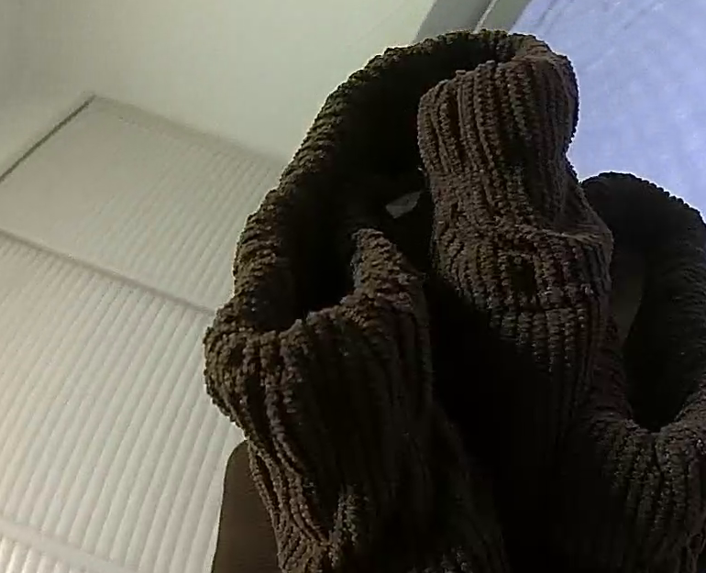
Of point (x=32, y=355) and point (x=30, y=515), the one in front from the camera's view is point (x=30, y=515).
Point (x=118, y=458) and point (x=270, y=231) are 1.5 metres apart.
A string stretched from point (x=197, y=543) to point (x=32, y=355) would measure 0.7 metres.
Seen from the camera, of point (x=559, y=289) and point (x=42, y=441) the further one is point (x=42, y=441).
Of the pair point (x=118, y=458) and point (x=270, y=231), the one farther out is point (x=118, y=458).
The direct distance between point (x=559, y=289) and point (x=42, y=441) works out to 1.6 metres.
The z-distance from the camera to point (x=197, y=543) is 1.3 metres.
